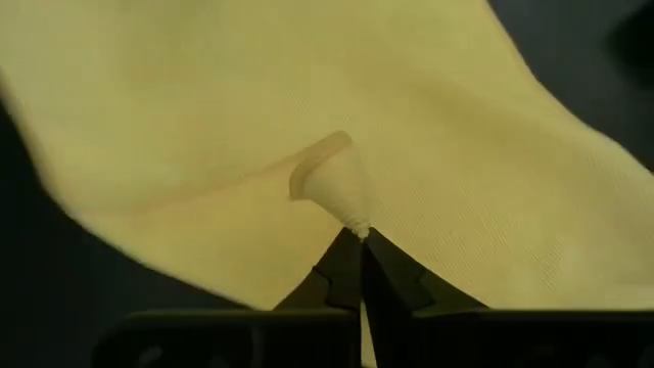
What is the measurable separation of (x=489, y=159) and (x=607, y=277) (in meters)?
0.08

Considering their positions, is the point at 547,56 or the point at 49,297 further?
the point at 547,56

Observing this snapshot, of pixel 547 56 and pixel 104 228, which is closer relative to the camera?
pixel 104 228

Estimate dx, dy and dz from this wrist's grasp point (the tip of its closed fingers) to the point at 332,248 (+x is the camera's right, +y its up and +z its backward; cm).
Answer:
(-0.9, 0.3, 2.2)

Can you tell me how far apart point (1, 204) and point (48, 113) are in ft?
0.16

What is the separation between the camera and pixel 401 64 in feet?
0.62

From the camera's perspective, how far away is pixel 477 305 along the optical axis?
60mm

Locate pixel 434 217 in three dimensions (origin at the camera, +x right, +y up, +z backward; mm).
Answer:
(54, -15, -170)

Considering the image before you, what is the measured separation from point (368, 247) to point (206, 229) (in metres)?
0.10

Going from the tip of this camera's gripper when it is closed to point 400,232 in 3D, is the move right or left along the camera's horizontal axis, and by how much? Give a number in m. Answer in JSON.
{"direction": "right", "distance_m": 0.026}

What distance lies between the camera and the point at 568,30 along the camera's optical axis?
214 millimetres

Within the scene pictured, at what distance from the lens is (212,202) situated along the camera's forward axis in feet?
0.54

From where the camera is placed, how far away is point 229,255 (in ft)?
0.53

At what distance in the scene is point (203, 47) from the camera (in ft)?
0.60

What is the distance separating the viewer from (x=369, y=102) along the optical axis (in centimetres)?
18.3

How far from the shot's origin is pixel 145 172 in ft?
0.55

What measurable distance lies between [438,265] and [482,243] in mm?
26

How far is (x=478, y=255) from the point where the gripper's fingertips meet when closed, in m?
0.09

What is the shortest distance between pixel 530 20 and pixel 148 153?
0.808ft

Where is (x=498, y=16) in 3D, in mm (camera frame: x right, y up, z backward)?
(108, 110, -210)

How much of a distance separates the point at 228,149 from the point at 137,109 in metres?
0.05

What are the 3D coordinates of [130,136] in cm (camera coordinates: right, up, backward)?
(-10.4, 2.7, -17.1)

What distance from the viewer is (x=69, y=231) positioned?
6.32 inches

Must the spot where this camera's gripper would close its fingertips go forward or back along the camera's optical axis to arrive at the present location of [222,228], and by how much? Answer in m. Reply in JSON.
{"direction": "forward", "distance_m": 0.053}

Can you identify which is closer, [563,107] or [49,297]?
[49,297]
